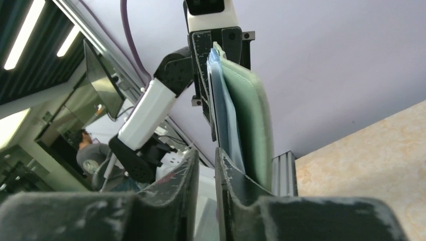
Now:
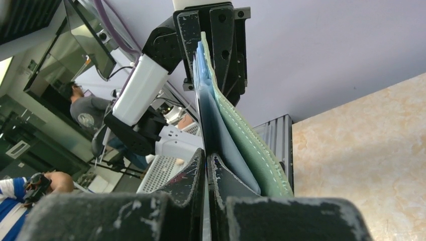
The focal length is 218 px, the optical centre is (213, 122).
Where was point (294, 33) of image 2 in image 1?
[288, 73]
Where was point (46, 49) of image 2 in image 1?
[62, 102]
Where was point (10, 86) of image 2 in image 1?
[23, 135]
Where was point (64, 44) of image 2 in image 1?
[80, 97]
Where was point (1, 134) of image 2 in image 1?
[3, 185]
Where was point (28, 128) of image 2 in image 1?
[31, 178]
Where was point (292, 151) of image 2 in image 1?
[297, 186]
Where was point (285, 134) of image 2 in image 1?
[288, 170]
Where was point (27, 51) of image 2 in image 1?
[45, 104]
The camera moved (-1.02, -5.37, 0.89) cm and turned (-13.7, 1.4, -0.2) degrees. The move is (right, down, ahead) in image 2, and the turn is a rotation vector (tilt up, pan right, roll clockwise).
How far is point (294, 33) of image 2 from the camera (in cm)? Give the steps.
Match in image 1: (288, 73)
Lens distortion: small
Without the rotation = (288, 73) rotated by (13.7, -1.4, 0.2) degrees = (289, 15)
Disparity in y = 15 - 33 = -18 px
Pixels from centre = 15 - 122 = -107 px
Depth = (focal length * move down - pixels from centre * move ahead) / disparity = (218 * (-5.37) - (-107) * 0.89) / (-18) = (-1170.66 - (-95.23)) / (-18) = -1075.43 / (-18) = 59.7 cm
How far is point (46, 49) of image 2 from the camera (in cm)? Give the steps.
Match in image 1: (62, 102)
Lens distortion: small
Without the rotation = (62, 102) rotated by (13.7, -1.4, 0.2) degrees = (46, 46)
Disparity in y = 46 - 49 = -3 px, too small to triangulate
Depth by eye ~ 396.6 cm
